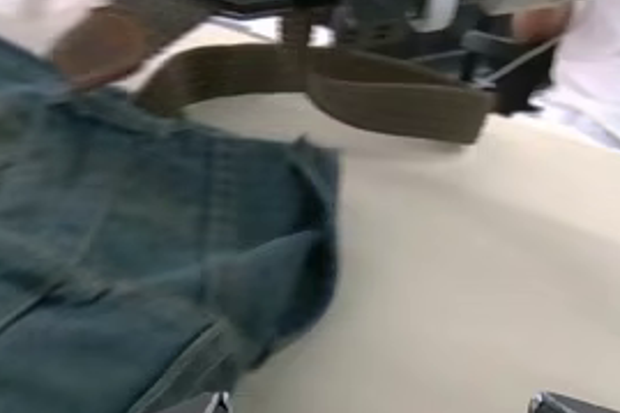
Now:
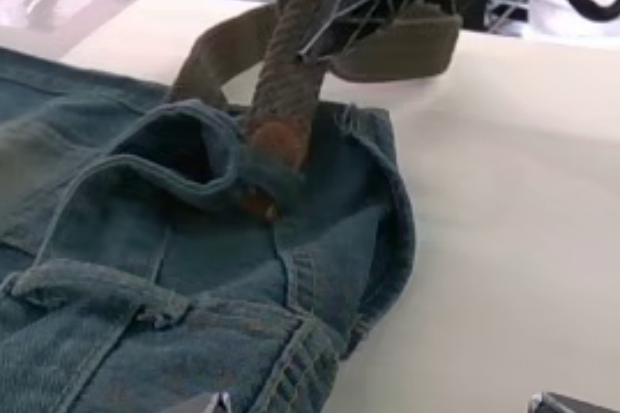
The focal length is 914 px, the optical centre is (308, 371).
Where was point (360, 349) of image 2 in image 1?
[271, 363]
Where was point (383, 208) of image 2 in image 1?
[314, 237]
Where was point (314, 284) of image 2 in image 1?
[233, 292]
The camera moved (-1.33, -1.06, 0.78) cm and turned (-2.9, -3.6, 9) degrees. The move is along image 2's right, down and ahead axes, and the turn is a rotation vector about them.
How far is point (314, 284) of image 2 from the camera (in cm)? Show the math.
In image 1: (233, 292)
Lens distortion: small
Corrected for the turn = (233, 292) rotated by (2.9, 3.6, -9) degrees = (275, 254)
Shift in x = 275 - 314 = -39 px
Pixels from centre = 275 - 308 = -33 px
Depth = (focal length * move right - pixels from centre * move ahead) / shift = (914 * (-1.33) - (-33) * 0.78) / (-39) = (-1215.62 - (-25.74)) / (-39) = -1189.88 / (-39) = 30.5 cm
